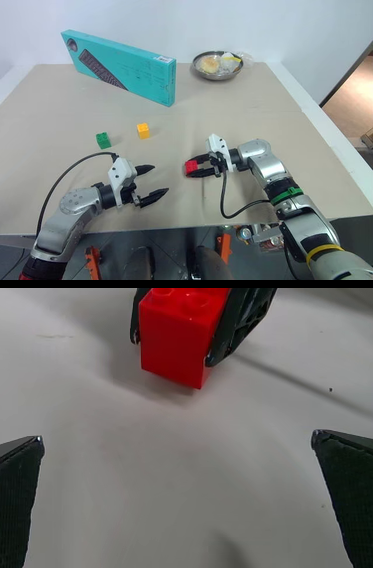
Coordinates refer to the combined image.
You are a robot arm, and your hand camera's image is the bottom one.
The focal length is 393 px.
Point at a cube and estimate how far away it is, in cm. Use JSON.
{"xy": [182, 322], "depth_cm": 15.6}
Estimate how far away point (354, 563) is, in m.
0.083
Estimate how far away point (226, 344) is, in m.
0.159
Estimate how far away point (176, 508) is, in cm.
13.8
